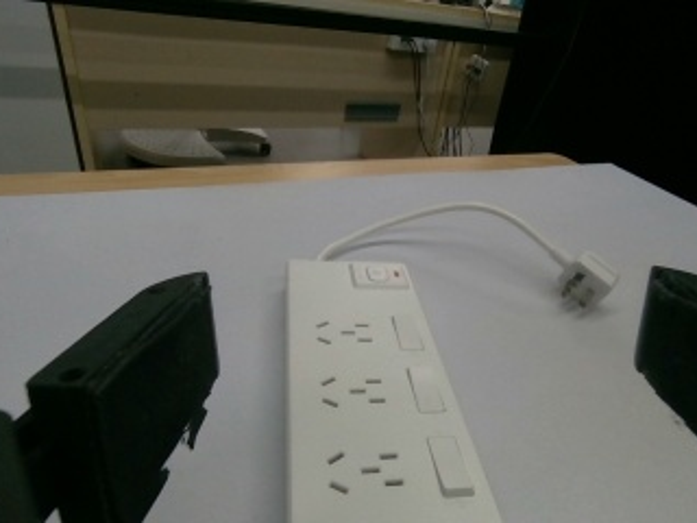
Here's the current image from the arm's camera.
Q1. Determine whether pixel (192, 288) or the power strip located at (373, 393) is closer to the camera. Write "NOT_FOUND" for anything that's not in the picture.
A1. pixel (192, 288)

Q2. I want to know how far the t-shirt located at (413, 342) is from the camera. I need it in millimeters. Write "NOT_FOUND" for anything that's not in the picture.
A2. NOT_FOUND

